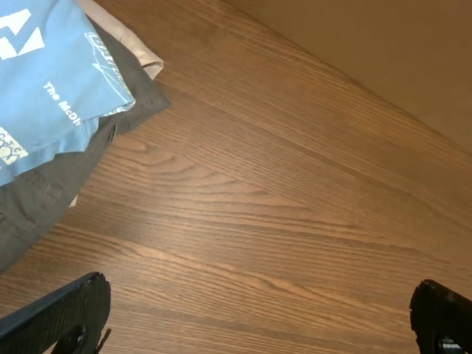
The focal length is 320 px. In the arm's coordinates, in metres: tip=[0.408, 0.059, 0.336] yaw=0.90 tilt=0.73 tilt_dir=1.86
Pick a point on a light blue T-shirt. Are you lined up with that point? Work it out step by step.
Light blue T-shirt: at (35, 82)
Going straight down, the gripper lands at: (134, 233)
Error right in the picture ≈ -0.103 m
Error up in the picture ≈ 0.141 m
Picture right, in the arm's axes = (cos(yaw), sin(yaw)) = (cos(0.90), sin(0.90)) = (0.622, 0.783)
Picture up, in the arm's axes = (-sin(yaw), cos(yaw)) = (-0.783, 0.622)
Move = error right × picture right + error up × picture up = -0.103 × (0.622, 0.783) + 0.141 × (-0.783, 0.622) = (-0.174, 0.007) m
Goal = tip + move = (0.408, 0.059) + (-0.174, 0.007) = (0.234, 0.066) m
Length of the move = √((-0.174)² + 0.007²) = 0.174 m
Lined up (within 0.02 m)? 0.174 ≥ 0.02, so no
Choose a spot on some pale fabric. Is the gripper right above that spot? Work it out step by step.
Pale fabric: at (150, 62)
Going straight down, the gripper lands at: (134, 233)
Error right in the picture ≈ 0.002 m
Error up in the picture ≈ 0.208 m
Picture right, in the arm's axes = (cos(yaw), sin(yaw)) = (cos(0.90), sin(0.90)) = (0.622, 0.783)
Picture up, in the arm's axes = (-sin(yaw), cos(yaw)) = (-0.783, 0.622)
Move = error right × picture right + error up × picture up = 0.002 × (0.622, 0.783) + 0.208 × (-0.783, 0.622) = (-0.162, 0.131) m
Goal = tip + move = (0.408, 0.059) + (-0.162, 0.131) = (0.246, 0.190) m
Length of the move = √((-0.162)² + 0.131²) = 0.208 m
Lined up (within 0.02 m)? 0.208 ≥ 0.02, so no
